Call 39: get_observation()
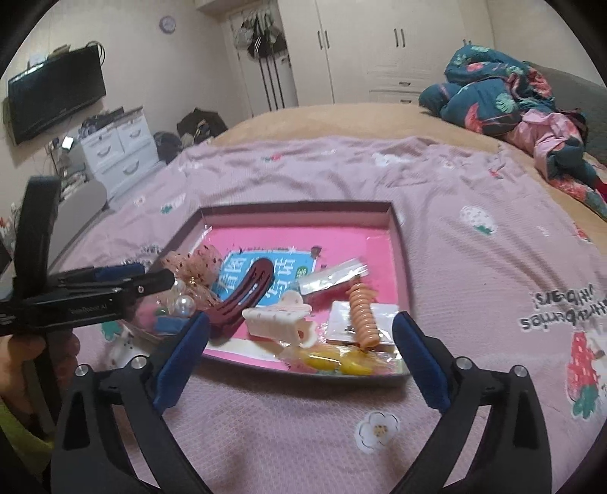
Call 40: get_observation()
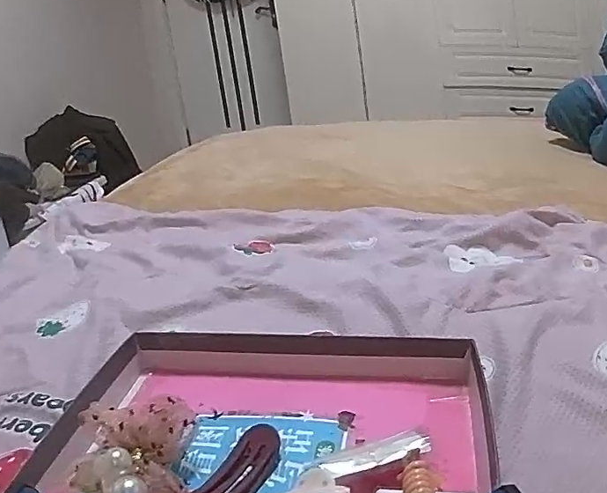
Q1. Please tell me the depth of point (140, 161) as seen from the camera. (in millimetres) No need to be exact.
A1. 3226

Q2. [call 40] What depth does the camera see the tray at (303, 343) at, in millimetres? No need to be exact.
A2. 449

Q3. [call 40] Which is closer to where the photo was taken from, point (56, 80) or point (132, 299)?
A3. point (132, 299)

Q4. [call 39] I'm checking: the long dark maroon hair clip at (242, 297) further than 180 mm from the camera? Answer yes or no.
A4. yes

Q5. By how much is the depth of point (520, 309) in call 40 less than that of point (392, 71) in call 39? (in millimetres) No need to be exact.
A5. 1258

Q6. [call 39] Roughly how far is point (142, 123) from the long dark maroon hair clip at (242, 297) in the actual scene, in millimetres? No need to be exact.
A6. 1624

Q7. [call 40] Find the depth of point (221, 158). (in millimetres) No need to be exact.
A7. 1413

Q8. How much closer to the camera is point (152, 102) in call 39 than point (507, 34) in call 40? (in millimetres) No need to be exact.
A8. 975

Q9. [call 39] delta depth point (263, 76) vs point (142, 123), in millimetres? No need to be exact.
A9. 1392

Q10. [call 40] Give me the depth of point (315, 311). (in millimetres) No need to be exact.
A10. 537

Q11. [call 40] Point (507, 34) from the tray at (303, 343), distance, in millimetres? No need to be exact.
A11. 2505

